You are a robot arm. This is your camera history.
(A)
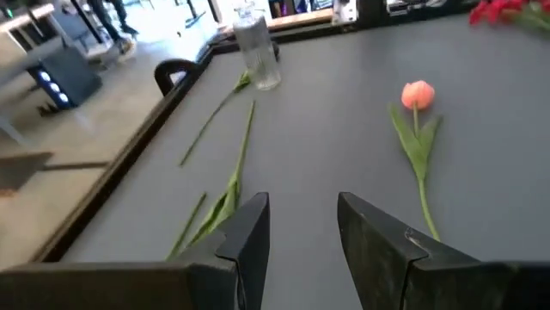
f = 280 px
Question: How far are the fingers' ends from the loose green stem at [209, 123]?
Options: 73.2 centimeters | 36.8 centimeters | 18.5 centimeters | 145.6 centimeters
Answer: 36.8 centimeters

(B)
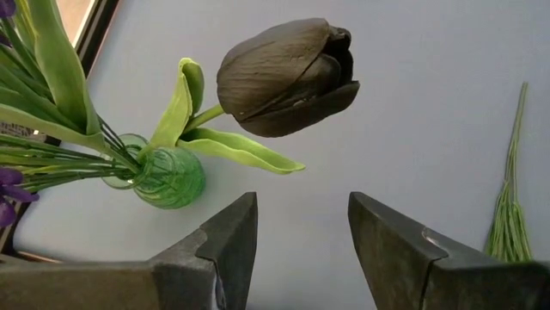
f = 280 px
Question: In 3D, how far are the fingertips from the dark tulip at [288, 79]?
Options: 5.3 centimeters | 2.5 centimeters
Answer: 5.3 centimeters

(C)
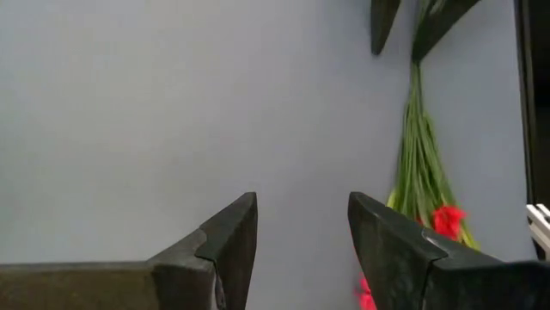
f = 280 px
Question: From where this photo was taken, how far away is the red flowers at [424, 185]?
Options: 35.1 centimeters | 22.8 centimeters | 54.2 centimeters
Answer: 22.8 centimeters

